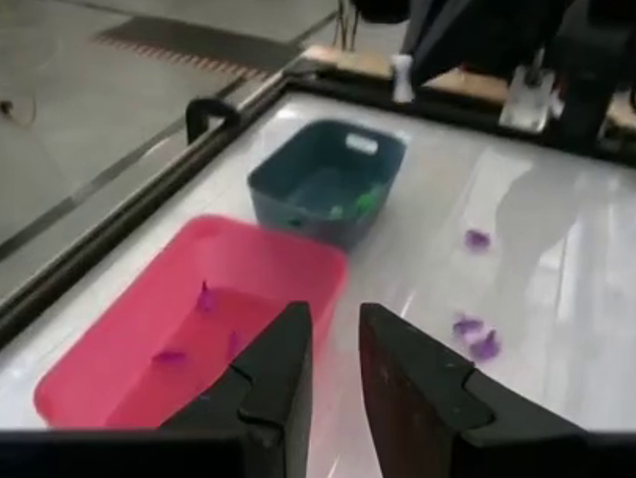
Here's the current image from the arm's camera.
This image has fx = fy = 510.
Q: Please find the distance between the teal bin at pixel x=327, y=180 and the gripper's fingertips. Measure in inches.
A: It's 17 inches.
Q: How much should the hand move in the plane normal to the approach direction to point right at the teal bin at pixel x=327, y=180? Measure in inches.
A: Move 1 inch right and 3 inches down.
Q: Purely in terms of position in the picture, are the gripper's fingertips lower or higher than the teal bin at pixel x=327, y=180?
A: In the picture, the gripper's fingertips appear lower than the teal bin at pixel x=327, y=180.
